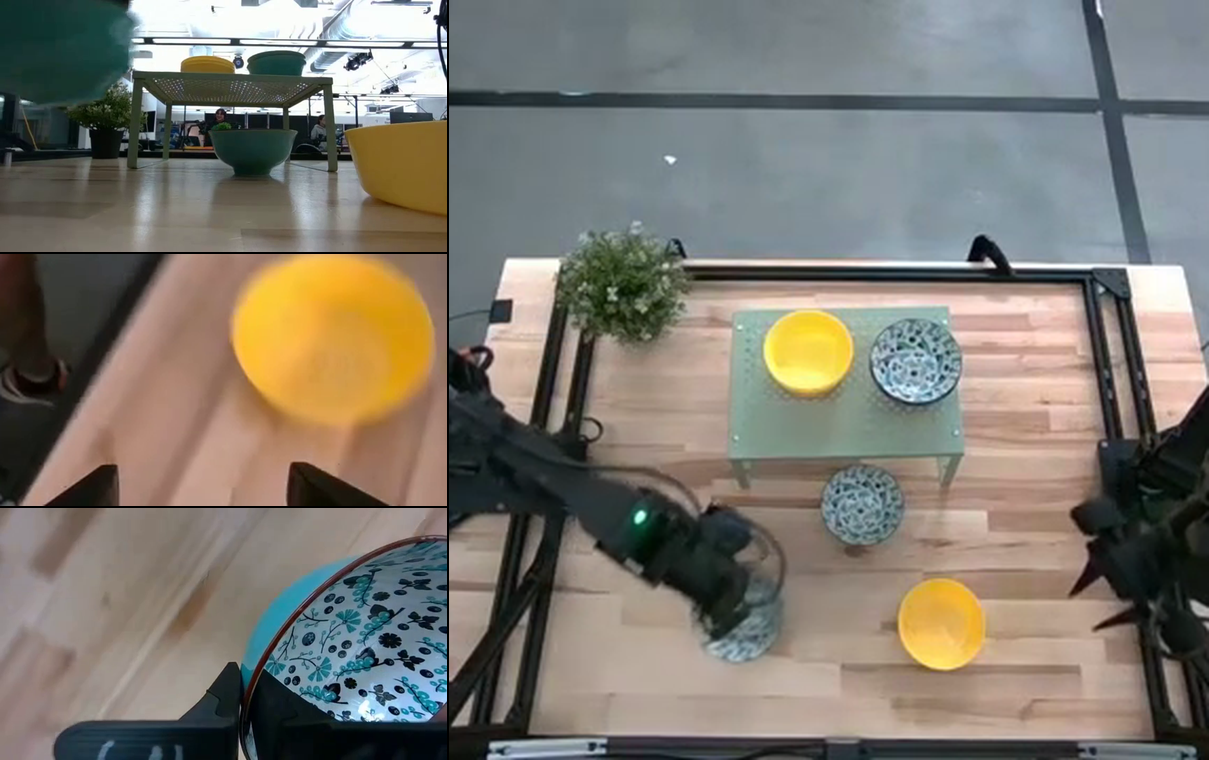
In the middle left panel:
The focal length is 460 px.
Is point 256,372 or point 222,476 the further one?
point 256,372

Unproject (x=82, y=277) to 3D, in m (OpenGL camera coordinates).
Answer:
(-0.443, 0.321, -1.409)

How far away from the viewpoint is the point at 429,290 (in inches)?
14.18

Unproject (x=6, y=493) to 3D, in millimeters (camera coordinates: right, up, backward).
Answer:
(-153, -80, -303)

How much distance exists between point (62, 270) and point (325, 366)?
4.213ft

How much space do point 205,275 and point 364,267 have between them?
12.1cm

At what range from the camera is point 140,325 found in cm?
35.9

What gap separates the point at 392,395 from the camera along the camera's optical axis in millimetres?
287

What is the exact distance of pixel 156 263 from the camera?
384 millimetres

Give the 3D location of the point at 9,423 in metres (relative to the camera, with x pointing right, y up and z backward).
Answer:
(-0.569, -0.114, -1.150)

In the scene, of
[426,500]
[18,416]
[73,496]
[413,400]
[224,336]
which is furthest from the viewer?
[18,416]

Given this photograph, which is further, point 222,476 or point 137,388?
point 137,388

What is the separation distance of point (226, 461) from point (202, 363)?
0.076 metres

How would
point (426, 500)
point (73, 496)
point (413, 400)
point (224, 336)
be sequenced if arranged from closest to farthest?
1. point (73, 496)
2. point (426, 500)
3. point (413, 400)
4. point (224, 336)

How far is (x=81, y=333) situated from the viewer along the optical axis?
4.318 feet

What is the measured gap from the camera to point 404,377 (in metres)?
0.296

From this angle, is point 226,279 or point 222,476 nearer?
point 222,476

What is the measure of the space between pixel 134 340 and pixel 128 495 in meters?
0.120

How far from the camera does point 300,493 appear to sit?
0.099 metres

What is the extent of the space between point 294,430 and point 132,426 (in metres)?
0.113

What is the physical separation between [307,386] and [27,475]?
20.7cm

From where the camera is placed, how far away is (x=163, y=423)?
0.323 m

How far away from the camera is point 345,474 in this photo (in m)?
0.303
